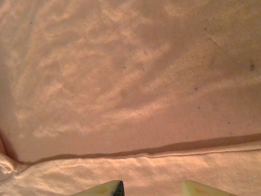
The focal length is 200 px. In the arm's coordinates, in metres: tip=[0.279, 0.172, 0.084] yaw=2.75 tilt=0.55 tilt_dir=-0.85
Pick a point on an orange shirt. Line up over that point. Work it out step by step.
Orange shirt: pixel (140, 77)
Spot straight below the gripper: (196, 142)
Error right in the image ~ -0.048 m
Error up in the image ~ 0.049 m
Image right, in the arm's axes = (cos(yaw), sin(yaw)) = (cos(2.75), sin(2.75)) = (-0.924, 0.382)
Image up, in the arm's axes = (-sin(yaw), cos(yaw)) = (-0.382, -0.924)
Move = error right * image right + error up * image up = -0.048 * (-0.924, 0.382) + 0.049 * (-0.382, -0.924) = (0.026, -0.064) m
Goal = tip + move = (0.279, 0.172) + (0.026, -0.064) = (0.305, 0.108) m
Length of the move = sqrt(0.026**2 + (-0.064)**2) = 0.069 m
Lined up before the move (within 0.02 m)? 0.069 >= 0.02, so no
